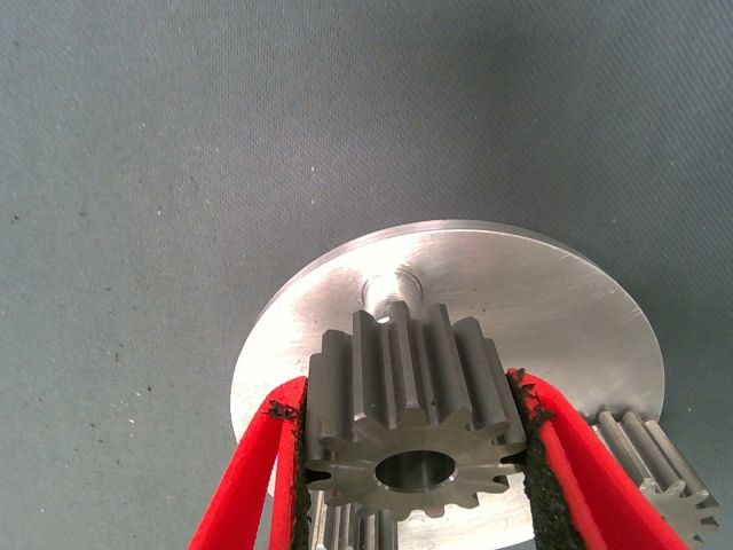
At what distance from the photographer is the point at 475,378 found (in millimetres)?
82

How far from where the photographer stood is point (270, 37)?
101 mm

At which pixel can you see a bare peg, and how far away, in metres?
[392,283], 0.114 metres

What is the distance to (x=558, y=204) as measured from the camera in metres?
0.118

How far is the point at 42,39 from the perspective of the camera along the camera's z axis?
0.103 meters

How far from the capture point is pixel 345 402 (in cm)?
8.1

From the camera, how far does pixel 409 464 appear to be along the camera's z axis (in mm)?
89

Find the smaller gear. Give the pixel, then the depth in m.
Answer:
[409, 418], 0.075 m

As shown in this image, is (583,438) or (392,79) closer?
(583,438)

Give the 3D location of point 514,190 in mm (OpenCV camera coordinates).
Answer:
(38, -21, 117)

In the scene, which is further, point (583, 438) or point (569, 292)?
point (569, 292)

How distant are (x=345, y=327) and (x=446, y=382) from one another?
51 millimetres

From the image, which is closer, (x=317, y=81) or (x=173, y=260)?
(x=317, y=81)

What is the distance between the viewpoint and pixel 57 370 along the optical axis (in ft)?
0.481

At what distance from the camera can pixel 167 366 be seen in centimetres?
14.4

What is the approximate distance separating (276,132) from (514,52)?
0.060m

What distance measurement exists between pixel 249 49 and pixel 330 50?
0.76 inches

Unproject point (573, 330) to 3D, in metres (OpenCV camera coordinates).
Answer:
(0.058, 0.018, 0.126)

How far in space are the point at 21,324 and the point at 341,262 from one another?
0.109m
